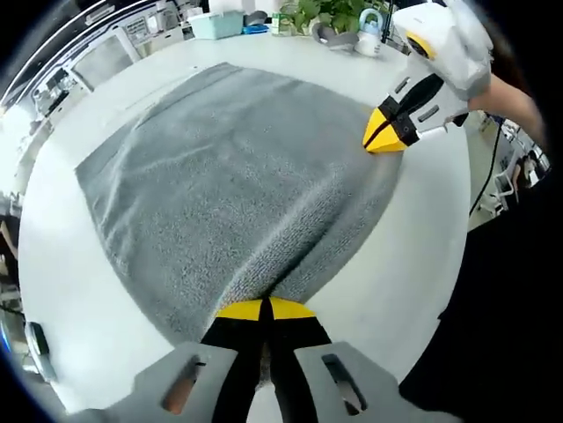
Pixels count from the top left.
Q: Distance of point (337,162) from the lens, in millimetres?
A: 167 mm.
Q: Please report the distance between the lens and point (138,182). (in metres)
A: 0.158 m.
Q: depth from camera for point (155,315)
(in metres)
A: 0.104 m.
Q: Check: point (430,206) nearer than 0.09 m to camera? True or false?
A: False.
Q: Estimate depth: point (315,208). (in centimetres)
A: 13.9 cm.
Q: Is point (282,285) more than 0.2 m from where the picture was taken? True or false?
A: False.
